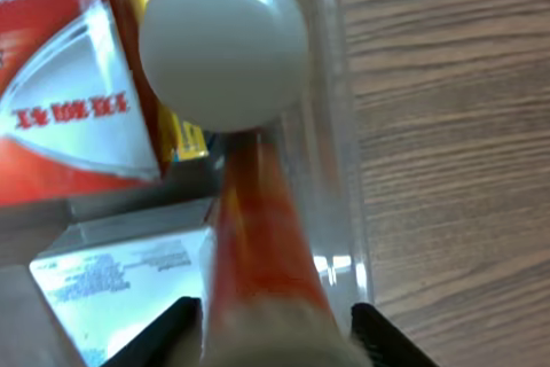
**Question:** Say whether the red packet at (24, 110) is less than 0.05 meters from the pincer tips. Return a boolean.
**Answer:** False

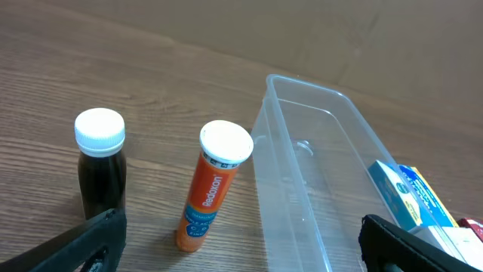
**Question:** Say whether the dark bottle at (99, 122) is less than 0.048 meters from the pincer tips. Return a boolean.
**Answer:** False

